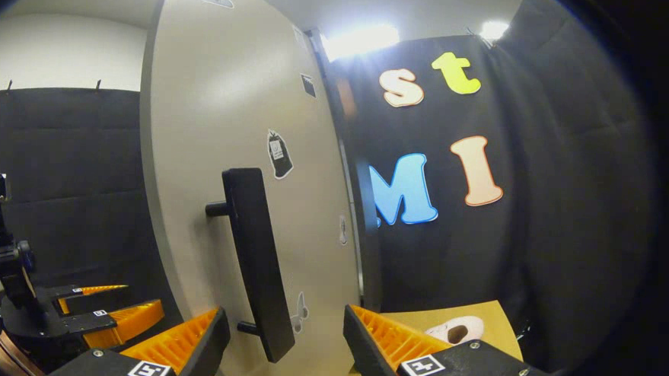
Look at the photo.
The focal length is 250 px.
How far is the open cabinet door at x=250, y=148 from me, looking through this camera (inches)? 7.8
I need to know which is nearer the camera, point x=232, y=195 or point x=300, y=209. point x=232, y=195
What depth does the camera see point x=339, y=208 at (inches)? 15.4
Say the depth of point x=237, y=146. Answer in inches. 7.1
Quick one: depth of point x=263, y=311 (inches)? 5.2
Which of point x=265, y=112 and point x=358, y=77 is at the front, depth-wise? point x=265, y=112
